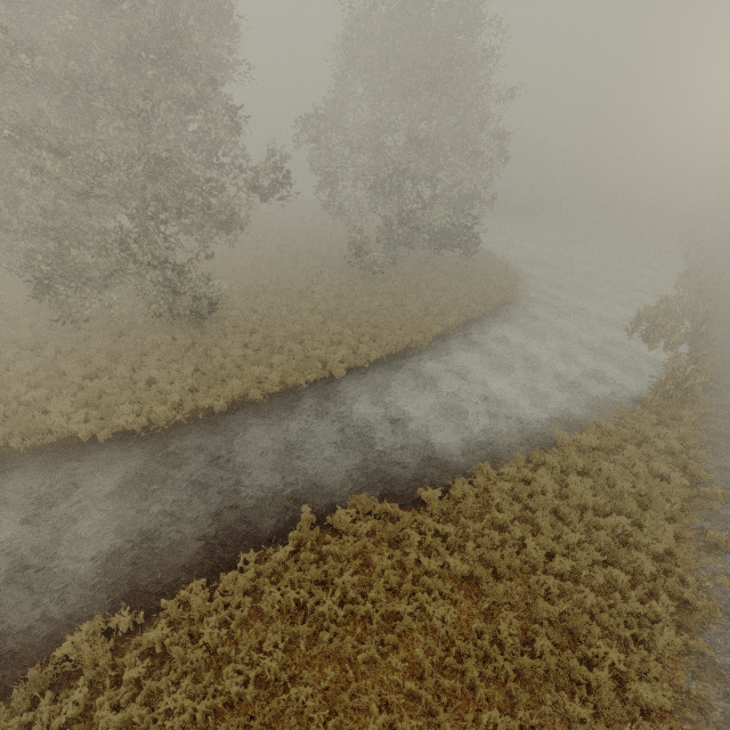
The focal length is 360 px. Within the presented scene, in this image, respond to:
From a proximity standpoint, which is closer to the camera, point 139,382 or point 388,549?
point 388,549

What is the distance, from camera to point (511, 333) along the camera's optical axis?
22.1 metres

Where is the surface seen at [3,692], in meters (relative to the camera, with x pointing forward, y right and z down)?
(6.94, -6.86, 6.23)

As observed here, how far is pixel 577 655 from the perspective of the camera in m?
7.84

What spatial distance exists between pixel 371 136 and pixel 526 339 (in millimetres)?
17874

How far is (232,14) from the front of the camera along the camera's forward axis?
1481cm

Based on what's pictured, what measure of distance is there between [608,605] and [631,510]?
3.15m

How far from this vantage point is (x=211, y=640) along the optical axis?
7.73m

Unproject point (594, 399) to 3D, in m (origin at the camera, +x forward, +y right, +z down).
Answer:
(16.73, 10.54, 1.59)

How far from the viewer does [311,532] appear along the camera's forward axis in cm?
959

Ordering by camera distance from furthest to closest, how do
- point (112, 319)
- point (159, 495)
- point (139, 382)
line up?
point (112, 319) → point (139, 382) → point (159, 495)

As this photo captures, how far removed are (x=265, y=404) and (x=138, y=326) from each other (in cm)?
944

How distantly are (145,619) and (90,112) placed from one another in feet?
54.0

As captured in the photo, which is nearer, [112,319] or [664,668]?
[664,668]

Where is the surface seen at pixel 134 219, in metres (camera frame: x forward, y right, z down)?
(13.74, -8.70, -5.48)

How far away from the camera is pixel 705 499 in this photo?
38.0ft

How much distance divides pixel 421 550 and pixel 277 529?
157 inches

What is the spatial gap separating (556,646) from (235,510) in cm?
868

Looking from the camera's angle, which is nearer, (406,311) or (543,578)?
(543,578)

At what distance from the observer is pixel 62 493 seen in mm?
10727

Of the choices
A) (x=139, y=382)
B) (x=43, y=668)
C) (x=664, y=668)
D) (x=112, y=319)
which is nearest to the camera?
(x=43, y=668)

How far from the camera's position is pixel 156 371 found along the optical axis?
50.7ft
